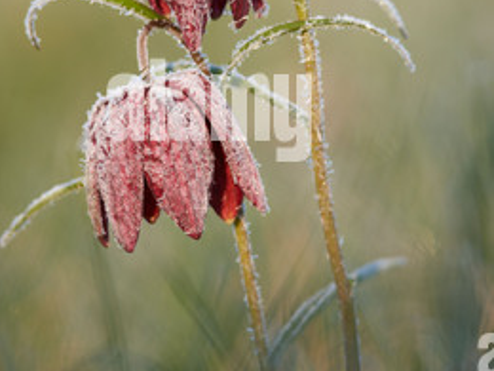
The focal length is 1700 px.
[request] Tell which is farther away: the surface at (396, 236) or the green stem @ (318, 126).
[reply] The surface at (396, 236) sits farther back.
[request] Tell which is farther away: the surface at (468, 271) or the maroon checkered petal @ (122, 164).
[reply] The surface at (468, 271) sits farther back.
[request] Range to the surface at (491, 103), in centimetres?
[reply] 45.0 cm, roughly.
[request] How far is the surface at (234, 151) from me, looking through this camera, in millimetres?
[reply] It's 342 mm away.
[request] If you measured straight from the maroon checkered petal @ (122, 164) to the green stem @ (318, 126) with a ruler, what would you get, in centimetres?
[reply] Looks like 4.2 cm.
